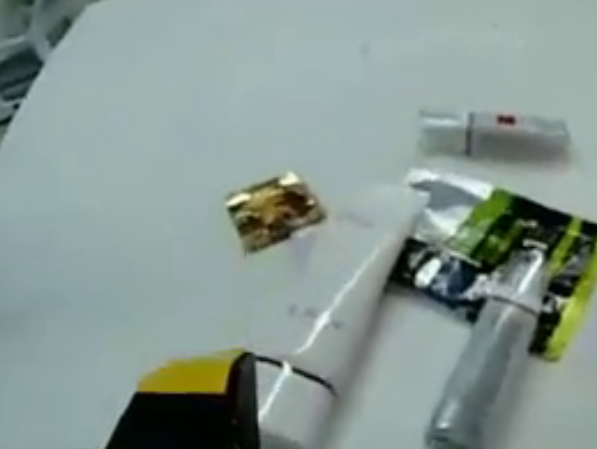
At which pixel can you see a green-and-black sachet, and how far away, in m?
(524, 236), 0.296 m

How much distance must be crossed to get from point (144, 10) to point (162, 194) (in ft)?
1.96

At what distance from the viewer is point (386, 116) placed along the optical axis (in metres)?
0.44

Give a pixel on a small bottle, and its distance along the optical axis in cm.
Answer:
[494,134], 35.5 cm

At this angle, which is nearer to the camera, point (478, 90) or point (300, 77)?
point (478, 90)

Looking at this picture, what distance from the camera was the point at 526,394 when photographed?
0.22 meters

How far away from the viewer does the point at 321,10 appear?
2.303 feet

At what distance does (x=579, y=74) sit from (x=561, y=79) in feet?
0.10

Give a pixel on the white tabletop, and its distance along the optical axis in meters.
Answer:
(192,88), 0.537 meters

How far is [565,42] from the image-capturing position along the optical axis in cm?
53.6

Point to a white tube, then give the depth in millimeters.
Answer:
(333,316), 247 millimeters

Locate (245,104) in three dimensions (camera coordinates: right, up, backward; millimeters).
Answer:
(-58, 116, -489)

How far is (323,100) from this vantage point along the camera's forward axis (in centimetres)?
47.6

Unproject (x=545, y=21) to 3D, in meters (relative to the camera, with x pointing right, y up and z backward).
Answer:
(0.348, 0.300, -0.604)

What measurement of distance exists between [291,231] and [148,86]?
12.96 inches

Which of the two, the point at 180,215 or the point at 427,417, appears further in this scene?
the point at 180,215

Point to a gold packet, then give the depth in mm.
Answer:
(275, 210), 360 mm

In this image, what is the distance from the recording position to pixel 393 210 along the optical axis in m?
0.31

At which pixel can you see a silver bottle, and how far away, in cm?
(487, 351), 21.1 cm

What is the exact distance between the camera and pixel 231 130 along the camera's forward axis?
45.7 centimetres

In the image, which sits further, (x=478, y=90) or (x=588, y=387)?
(x=478, y=90)

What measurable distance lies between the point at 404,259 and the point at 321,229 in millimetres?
55

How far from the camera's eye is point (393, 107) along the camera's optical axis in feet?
1.48
